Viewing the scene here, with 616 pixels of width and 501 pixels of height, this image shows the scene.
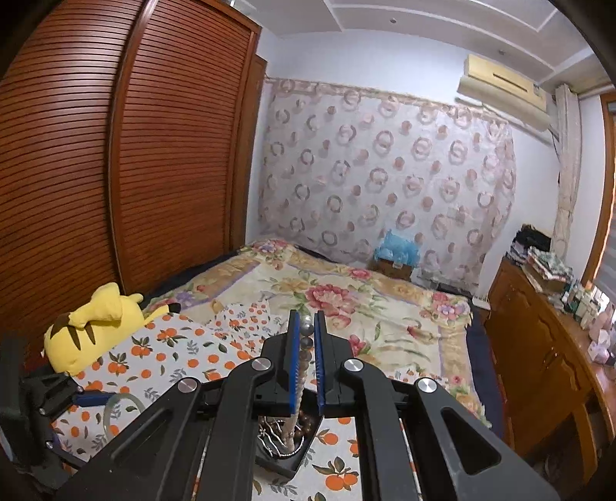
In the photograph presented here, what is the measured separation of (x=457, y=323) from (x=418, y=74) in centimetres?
192.6

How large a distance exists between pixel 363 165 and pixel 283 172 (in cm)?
74.3

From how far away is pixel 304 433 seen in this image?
268 mm

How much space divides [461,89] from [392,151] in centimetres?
87.3

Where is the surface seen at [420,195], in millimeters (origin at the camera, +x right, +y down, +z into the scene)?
(942, -536, 1751)

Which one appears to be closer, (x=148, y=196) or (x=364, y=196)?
(x=148, y=196)

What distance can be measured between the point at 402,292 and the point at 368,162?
1.142 metres

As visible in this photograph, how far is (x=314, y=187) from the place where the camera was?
205.8 cm

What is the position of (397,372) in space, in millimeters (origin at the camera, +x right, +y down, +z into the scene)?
(313, 387, 709)

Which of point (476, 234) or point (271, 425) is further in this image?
point (476, 234)

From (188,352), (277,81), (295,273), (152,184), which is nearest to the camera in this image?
(188,352)

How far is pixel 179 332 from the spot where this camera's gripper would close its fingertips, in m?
0.416

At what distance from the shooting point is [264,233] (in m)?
2.405

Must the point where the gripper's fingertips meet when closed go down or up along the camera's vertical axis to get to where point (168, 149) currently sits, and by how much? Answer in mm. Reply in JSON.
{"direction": "up", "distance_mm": 497}

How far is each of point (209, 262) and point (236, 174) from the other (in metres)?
0.520

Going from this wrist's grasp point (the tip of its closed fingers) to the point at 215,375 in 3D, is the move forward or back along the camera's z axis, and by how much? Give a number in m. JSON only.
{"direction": "forward", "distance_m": 0.229}

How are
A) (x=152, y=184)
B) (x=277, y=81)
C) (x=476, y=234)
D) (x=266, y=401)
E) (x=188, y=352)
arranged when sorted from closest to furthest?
(x=266, y=401) < (x=188, y=352) < (x=152, y=184) < (x=476, y=234) < (x=277, y=81)

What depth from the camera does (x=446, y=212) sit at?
169.4cm

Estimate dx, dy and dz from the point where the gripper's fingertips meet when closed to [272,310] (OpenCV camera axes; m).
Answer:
(-0.148, 0.177, 0.850)

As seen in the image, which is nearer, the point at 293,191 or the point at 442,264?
the point at 442,264

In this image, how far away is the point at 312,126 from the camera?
1.862 meters

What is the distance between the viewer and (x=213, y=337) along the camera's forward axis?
1.424ft

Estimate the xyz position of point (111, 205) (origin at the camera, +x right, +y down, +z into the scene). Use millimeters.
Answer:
(-702, -195, 618)

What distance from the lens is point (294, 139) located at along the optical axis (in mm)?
1961

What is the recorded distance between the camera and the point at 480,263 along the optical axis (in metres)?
1.647

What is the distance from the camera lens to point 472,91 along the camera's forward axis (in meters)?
1.170

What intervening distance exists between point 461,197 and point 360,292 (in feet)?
4.075
